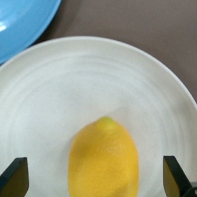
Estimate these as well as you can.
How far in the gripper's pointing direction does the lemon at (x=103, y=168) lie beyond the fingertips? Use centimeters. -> 2.2 cm more.
